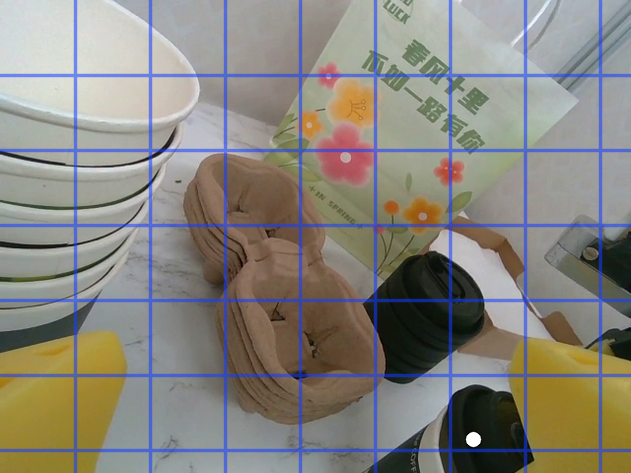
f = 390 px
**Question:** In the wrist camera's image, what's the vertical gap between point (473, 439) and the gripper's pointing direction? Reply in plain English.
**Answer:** Go 10.3 cm down.

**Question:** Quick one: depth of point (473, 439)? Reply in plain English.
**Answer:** 18.3 cm or so.

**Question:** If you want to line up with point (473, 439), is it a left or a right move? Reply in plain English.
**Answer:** Right, that's it.

